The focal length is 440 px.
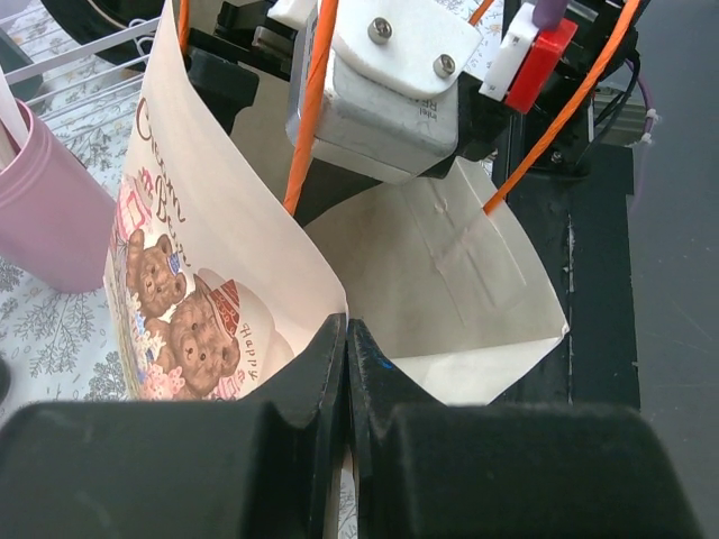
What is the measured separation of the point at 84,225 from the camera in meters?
0.39

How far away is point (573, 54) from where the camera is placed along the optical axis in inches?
15.58

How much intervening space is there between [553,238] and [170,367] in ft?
1.23

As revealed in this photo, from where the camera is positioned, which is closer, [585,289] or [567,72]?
[585,289]

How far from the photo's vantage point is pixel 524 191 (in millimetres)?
459

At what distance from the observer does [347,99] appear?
0.11 m

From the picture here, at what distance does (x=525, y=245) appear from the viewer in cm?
18.7

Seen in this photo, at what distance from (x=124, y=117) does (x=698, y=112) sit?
67.6 cm

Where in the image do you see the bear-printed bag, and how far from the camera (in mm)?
(191, 326), 187 mm

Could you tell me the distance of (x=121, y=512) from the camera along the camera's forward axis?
0.094 ft

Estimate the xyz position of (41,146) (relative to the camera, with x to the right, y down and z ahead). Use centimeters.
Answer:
(-23.6, -9.7, 33.2)

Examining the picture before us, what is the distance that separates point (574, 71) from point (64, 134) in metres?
0.58

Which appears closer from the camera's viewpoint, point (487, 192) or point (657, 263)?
point (487, 192)

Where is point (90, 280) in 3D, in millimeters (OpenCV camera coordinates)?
(-254, 6, 426)

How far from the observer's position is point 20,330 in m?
0.42

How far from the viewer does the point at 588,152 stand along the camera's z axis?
47.1 cm

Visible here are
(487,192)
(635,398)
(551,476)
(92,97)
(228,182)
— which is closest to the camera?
(551,476)

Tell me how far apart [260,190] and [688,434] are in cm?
39.7
